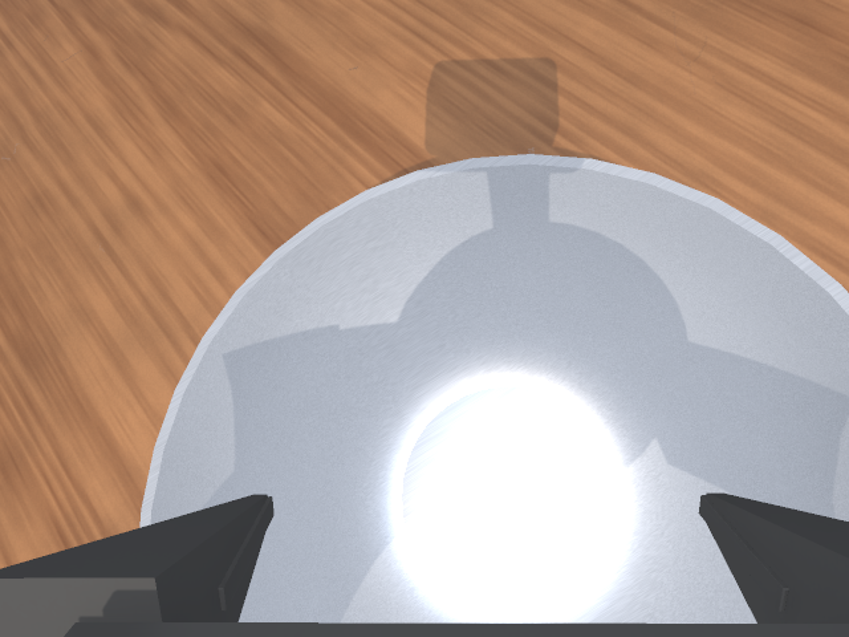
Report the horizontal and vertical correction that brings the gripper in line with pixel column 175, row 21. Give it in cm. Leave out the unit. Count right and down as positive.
(-15.0, -15.5)

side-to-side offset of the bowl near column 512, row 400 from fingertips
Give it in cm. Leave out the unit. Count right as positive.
+1.5

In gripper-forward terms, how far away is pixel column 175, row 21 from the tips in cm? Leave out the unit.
19.8

